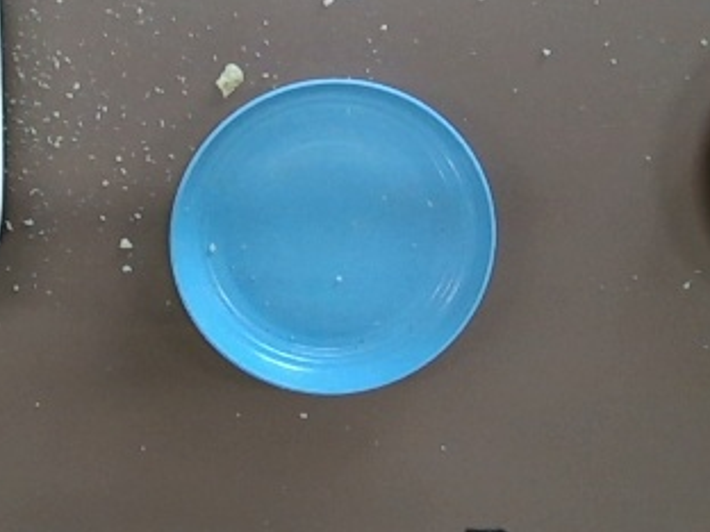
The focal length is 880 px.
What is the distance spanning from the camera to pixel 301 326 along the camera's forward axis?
57.2cm

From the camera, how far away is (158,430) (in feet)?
1.921

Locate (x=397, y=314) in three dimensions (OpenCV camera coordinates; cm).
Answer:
(2.6, 3.1, 57.5)

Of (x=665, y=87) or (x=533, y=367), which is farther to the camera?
(x=533, y=367)

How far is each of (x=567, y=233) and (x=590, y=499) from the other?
193 millimetres

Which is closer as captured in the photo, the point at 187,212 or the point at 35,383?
the point at 187,212

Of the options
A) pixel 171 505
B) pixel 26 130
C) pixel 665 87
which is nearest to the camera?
pixel 26 130

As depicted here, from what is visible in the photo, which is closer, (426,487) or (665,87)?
(665,87)

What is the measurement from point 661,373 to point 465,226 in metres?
0.177

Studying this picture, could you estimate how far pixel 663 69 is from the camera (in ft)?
1.831

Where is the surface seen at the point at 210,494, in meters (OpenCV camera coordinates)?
(-0.099, 0.155, 0.603)

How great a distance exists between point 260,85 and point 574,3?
0.196 metres

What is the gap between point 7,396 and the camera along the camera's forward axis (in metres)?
0.566

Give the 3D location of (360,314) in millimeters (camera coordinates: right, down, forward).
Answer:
(2, 31, 574)

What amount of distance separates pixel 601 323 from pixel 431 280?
0.399ft

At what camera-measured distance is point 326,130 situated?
533 mm

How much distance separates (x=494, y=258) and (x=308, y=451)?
7.17 inches

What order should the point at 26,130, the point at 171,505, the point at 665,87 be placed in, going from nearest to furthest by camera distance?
1. the point at 26,130
2. the point at 665,87
3. the point at 171,505

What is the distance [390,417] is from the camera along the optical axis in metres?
0.603

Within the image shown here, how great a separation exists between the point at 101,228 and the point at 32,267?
0.168 feet

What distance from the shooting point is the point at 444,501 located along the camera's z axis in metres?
0.625

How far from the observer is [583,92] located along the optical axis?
1.825 feet

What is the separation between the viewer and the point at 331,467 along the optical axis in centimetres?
60.8
